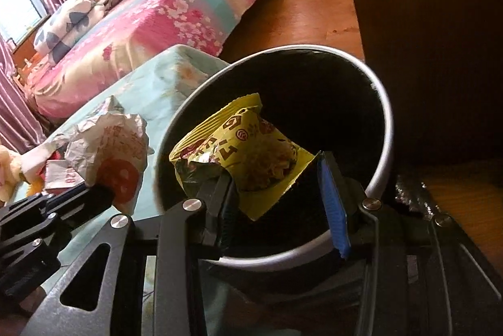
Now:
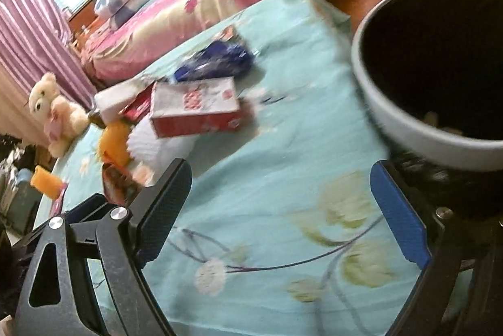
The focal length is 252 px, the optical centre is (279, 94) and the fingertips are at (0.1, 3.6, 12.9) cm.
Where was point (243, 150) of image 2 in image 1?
[105, 213]
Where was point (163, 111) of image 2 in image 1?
[52, 184]
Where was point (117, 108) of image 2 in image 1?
[35, 170]
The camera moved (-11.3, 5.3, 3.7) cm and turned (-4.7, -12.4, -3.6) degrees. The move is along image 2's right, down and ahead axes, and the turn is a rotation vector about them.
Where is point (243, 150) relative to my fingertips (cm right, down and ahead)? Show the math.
In image 1: (105, 213)
Lens distortion: too large to triangulate
Estimated depth ≈ 20.2 cm
Right of the camera ≈ -3.0 cm
Down from the camera ≈ 4.6 cm
Offset = (right, down, depth) - fingertips = (-3.0, 4.6, 20.2) - (0.1, 3.6, 12.9) = (-3.1, 1.0, 7.3) cm
Between the fingers? no
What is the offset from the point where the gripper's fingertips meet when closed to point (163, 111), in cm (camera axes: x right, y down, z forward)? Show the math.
In image 1: (52, 184)
Lens distortion: too large to triangulate
Estimated depth ≈ 20.2 cm
Right of the camera ≈ -10.0 cm
Down from the camera ≈ 1.5 cm
Offset = (right, down, depth) - fingertips = (-10.0, 1.5, 20.2) - (0.1, 3.6, 12.9) = (-10.1, -2.1, 7.3) cm
Between the fingers? no
